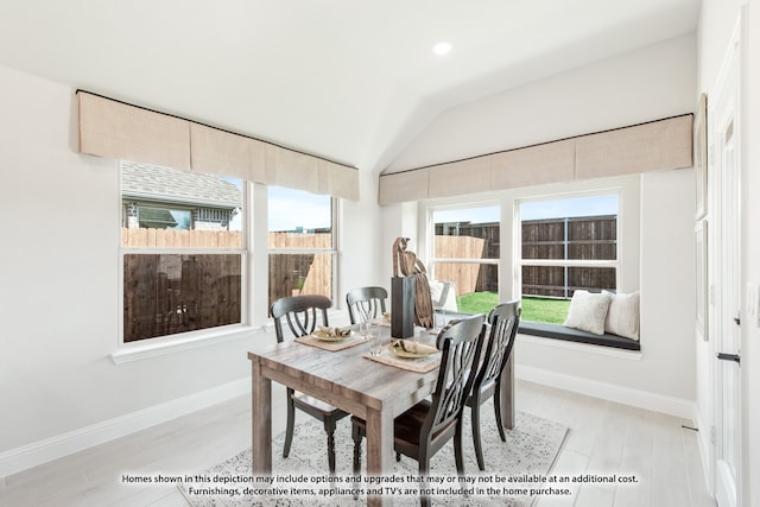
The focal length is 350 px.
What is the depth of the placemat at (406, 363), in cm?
176.1
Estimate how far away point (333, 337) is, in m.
2.130
